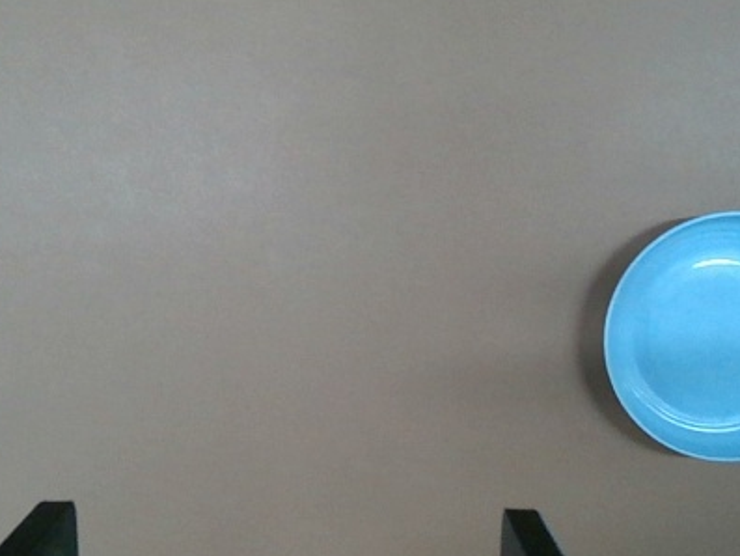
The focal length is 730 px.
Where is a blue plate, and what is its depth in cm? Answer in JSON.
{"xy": [733, 333], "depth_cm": 57.9}
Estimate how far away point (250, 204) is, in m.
0.60
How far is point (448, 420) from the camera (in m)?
0.60
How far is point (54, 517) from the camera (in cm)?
14.0
